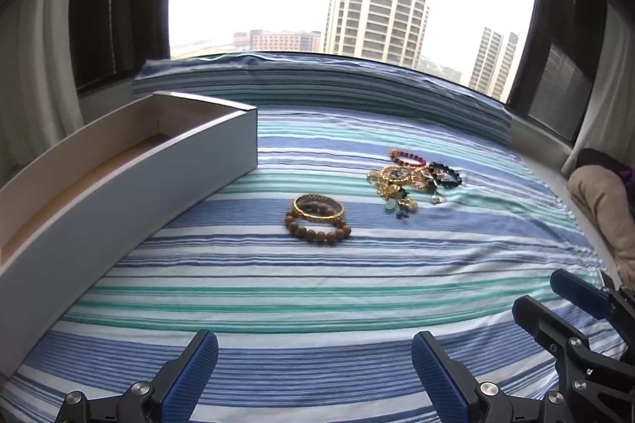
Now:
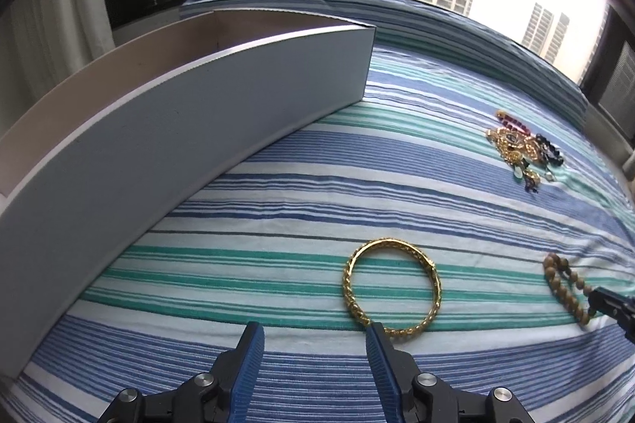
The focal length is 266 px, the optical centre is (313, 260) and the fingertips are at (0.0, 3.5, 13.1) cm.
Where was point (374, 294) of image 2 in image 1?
[231, 309]
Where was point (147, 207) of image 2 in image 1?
[100, 261]
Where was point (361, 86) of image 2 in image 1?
[253, 158]
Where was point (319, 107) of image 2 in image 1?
[218, 181]
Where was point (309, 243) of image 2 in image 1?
[195, 280]
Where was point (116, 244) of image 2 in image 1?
[82, 285]
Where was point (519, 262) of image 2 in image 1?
[370, 279]
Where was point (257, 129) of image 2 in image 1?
[168, 206]
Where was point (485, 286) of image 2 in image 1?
[325, 301]
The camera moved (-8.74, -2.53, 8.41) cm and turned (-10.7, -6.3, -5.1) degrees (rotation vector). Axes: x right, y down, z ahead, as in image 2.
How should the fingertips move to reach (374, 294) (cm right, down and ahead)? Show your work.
Same point in image 1: (231, 309)
Lens distortion: small
With the camera's turn undone = (231, 309) rotated by (10.7, 6.3, 5.1) degrees = (261, 252)
Shift in x = 261 - 374 = -113 px
Pixels from centre = 261 - 313 = -52 px
Depth = (focal length · move right - pixels from centre · move ahead) / shift = (266 · (-8.74) - (-52) · 8.41) / (-113) = (-2324.84 - (-437.32)) / (-113) = -1887.52 / (-113) = 16.7 cm
Right of the camera = (x - centre x) · depth / focal length = (374 - 313) · 16.7 / 266 = 3.8 cm
Down from the camera = (y - centre y) · depth / focal length = (294 - 260) · 16.7 / 266 = 2.1 cm
Offset = (right, down, depth) - fingertips = (3.8, 2.1, 16.7) - (0.0, 3.5, 13.1) = (3.8, -1.4, 3.6) cm
Between the fingers? no
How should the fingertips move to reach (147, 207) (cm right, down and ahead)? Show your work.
Same point in image 1: (100, 261)
Lens distortion: too large to triangulate
Depth ≈ 15.7 cm
Right of the camera ≈ -11.7 cm
Down from the camera ≈ -3.7 cm
Offset = (right, down, depth) - fingertips = (-11.7, -3.7, 15.7) - (0.0, 3.5, 13.1) = (-11.7, -7.2, 2.6) cm
Between the fingers? no
